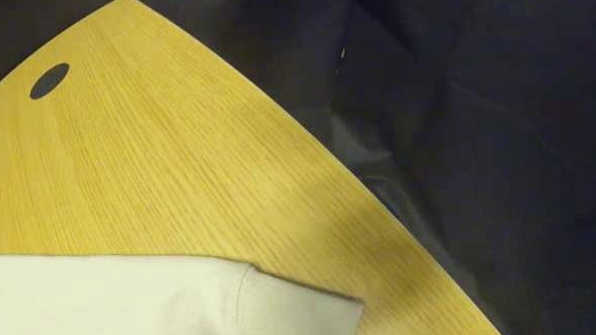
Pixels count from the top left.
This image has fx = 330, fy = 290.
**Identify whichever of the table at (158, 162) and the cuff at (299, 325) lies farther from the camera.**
table

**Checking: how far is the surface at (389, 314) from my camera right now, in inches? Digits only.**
4.9

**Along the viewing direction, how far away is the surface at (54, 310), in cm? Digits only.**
13.4

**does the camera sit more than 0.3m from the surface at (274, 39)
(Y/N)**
Y.

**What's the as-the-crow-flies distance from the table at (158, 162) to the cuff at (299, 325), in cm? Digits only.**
12.6

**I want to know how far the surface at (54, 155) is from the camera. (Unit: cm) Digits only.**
19.4

